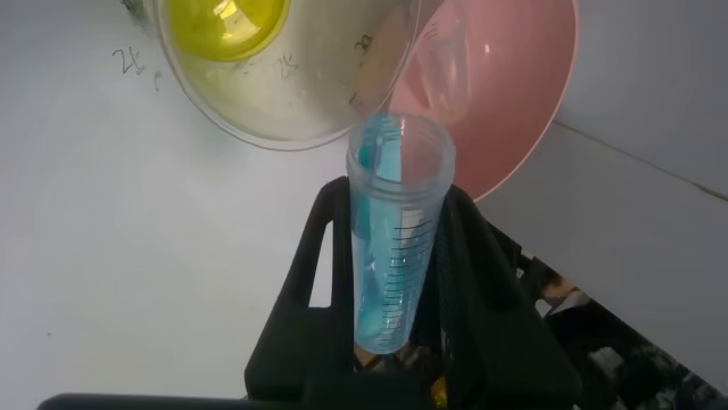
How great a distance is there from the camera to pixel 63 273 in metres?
0.212

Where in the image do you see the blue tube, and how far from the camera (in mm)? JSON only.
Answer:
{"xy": [391, 228], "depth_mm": 112}

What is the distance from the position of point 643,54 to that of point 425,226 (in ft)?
0.897

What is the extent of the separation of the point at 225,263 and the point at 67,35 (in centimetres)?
16.5

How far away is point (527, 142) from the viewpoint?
0.887 feet

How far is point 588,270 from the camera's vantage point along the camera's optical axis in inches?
20.87

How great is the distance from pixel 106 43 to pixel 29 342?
0.614ft

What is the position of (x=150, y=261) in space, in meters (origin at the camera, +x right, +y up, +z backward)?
(-0.136, -0.034, -0.238)

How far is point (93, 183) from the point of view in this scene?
195 millimetres

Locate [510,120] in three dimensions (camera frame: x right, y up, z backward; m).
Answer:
(0.111, 0.066, -0.276)

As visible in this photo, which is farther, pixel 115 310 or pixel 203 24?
pixel 115 310

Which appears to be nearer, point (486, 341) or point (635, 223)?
point (486, 341)

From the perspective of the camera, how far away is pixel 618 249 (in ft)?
1.492

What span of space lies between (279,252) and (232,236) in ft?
0.146

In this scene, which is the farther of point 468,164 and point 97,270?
point 468,164

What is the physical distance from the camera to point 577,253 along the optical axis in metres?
0.545

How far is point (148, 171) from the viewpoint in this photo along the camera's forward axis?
20.7 cm

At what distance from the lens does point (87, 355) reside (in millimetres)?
250
